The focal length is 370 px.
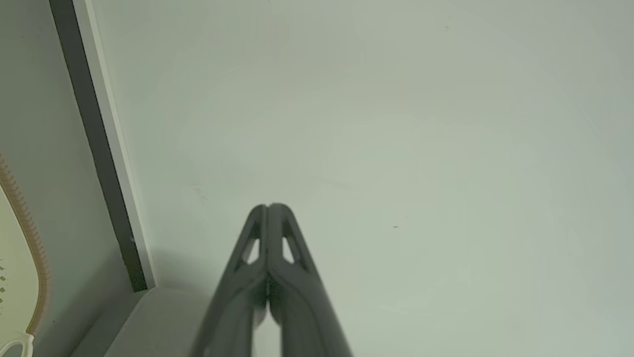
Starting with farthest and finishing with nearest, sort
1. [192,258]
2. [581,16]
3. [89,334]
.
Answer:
[192,258], [89,334], [581,16]

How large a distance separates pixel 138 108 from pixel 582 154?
2.004 ft

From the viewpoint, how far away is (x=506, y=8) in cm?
45.0

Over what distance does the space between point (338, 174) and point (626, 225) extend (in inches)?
15.57

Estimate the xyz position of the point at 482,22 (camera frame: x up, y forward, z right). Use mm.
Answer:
(177, 458, 187)

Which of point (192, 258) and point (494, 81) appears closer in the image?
point (494, 81)

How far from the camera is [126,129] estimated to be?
55.9cm

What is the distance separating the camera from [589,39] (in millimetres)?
452

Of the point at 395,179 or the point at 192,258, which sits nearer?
the point at 395,179

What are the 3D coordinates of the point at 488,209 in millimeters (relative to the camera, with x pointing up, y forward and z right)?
(-45, 545, 237)

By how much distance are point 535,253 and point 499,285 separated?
2.83 inches

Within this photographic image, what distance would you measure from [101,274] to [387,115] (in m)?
0.529

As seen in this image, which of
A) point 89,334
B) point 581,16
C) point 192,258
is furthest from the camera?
point 192,258

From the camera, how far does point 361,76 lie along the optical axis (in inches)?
19.47

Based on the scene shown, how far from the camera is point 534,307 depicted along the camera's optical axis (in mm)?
606

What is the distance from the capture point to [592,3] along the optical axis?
0.437m

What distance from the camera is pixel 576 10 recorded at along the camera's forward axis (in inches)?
17.39

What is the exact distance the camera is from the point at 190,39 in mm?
500

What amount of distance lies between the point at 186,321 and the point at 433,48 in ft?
1.853

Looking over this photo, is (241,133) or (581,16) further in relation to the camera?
(241,133)

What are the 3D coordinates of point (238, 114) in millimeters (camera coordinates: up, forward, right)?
(93, 532, -114)

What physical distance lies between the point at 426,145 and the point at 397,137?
0.040 metres

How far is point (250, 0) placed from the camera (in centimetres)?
47.4
